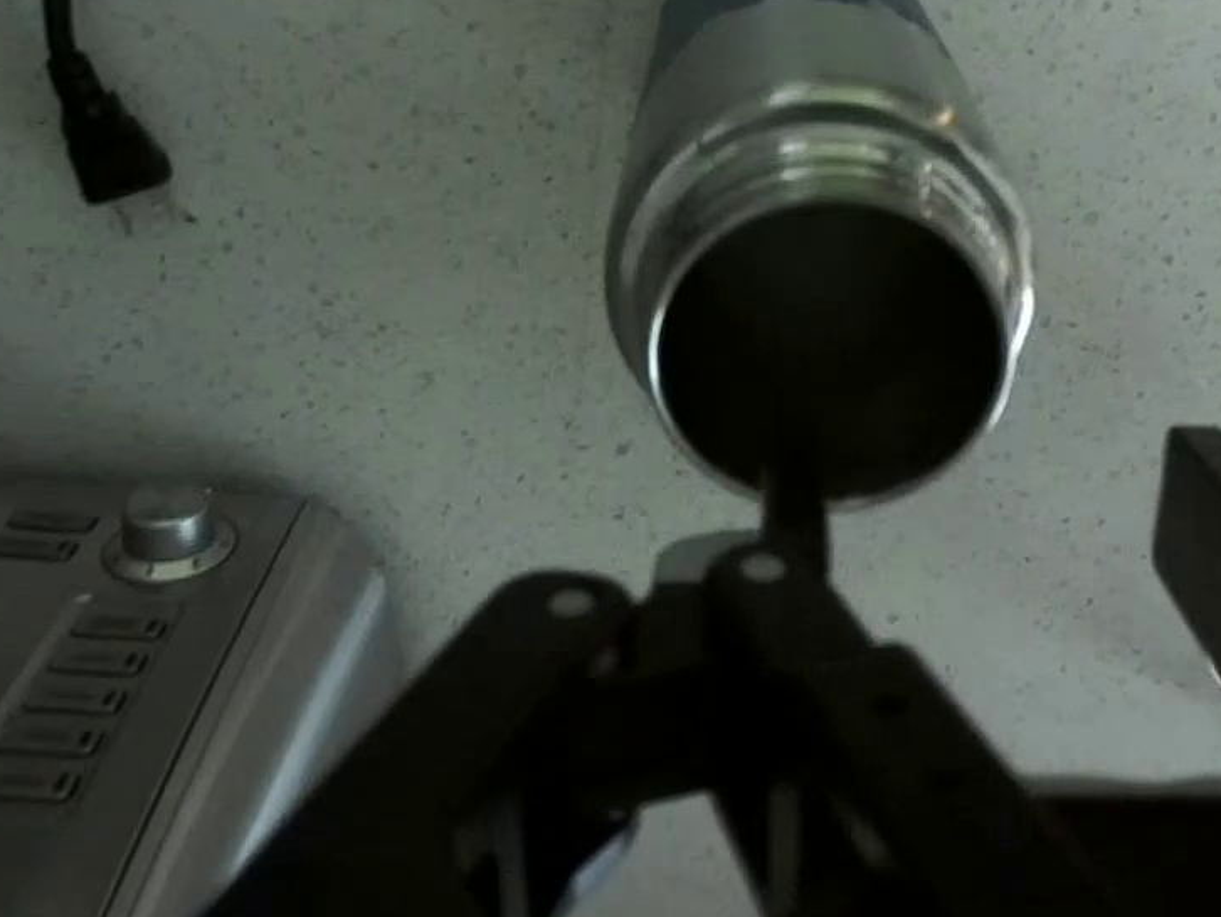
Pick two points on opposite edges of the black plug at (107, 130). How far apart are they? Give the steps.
Actual span ≈ 3.9 cm
Edge pixels: (79, 53), (131, 193)
Apparent span = √((131 − 79)² + (193 − 53)²) = 149 px
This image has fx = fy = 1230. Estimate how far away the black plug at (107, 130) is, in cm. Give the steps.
Distance from the camera = focal length × actual span ÷ apparent span = 1230 × 3.9 ÷ 149 = 32.2 cm
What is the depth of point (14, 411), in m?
0.405
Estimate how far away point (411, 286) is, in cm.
39.1
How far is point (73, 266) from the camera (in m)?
0.382
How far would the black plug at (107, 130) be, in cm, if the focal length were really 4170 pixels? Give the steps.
Distance from the camera = focal length × actual span ÷ apparent span = 4170 × 3.9 ÷ 149 = 109.1 cm
